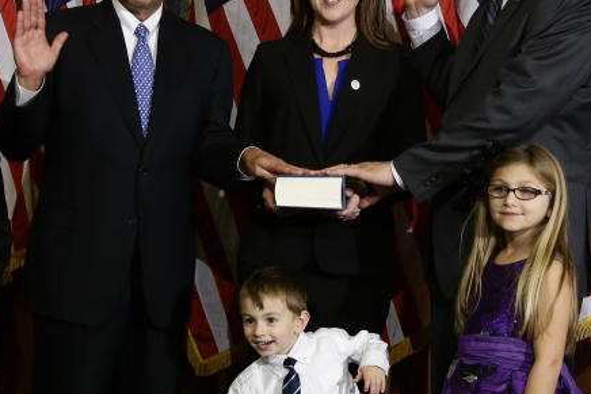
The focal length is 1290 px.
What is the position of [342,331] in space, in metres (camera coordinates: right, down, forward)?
(0.13, 0.37, 3.57)

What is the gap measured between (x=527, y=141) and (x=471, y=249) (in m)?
0.33

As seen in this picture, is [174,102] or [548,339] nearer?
[548,339]

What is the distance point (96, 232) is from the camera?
3.65 metres

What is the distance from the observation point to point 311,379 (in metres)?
3.48

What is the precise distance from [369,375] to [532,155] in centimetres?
73

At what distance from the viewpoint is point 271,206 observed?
362cm

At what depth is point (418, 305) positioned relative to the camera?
4503 millimetres

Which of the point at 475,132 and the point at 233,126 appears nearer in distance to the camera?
the point at 475,132

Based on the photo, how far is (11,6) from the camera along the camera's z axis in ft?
15.9

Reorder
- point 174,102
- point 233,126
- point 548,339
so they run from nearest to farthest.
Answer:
point 548,339 < point 174,102 < point 233,126

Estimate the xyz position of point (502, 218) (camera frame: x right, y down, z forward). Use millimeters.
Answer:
(523, 55, 3276)

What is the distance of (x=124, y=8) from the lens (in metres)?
3.81

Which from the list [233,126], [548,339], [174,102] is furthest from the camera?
[233,126]

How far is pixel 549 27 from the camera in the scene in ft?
11.4

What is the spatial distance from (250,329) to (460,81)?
920 millimetres

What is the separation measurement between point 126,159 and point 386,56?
0.82 meters

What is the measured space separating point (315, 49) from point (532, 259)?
995 millimetres

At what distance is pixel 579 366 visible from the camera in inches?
181

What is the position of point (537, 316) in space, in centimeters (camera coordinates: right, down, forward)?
(60, 30, 323)

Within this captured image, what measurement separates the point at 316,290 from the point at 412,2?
0.93m

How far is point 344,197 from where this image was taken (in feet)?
11.6

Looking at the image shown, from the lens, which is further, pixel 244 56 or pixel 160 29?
pixel 244 56
